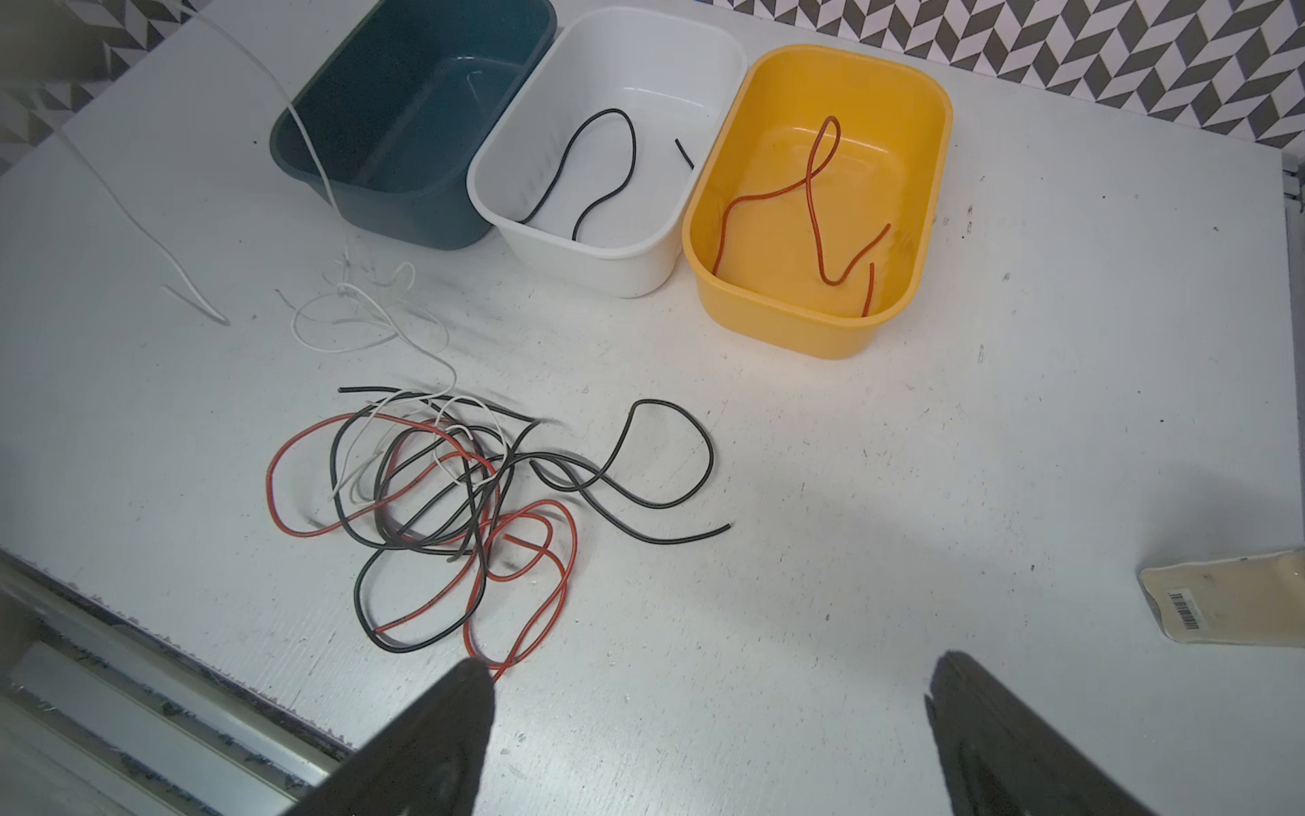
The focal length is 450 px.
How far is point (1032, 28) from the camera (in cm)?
42.8
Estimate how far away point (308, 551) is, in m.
0.323
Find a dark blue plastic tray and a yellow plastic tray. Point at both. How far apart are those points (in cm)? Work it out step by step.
Dark blue plastic tray: at (401, 106), depth ≈ 45.8 cm
Yellow plastic tray: at (881, 148), depth ≈ 42.3 cm
Gap in the image plane ≈ 47.2 cm
Depth gap = 45.8 − 42.3 = 3.5 cm
Distance = √(gap in the image plane² + depth gap²) = √(47.2² + 3.5²) = 47.3 cm
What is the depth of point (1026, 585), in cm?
28.2
